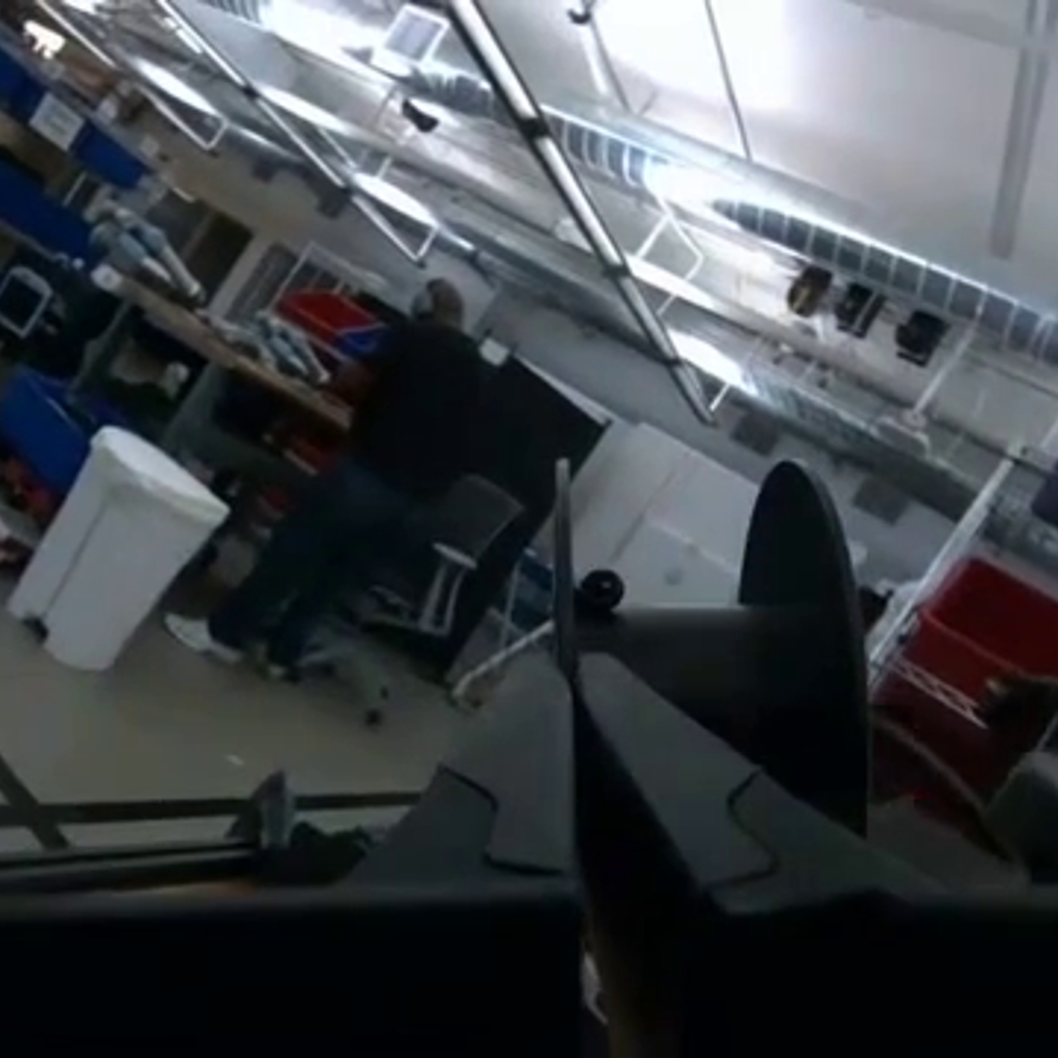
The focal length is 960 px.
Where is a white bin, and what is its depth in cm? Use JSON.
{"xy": [142, 512], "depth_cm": 258.1}
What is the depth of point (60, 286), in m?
3.548
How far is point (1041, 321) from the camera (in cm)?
357.3
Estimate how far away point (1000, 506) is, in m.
2.099
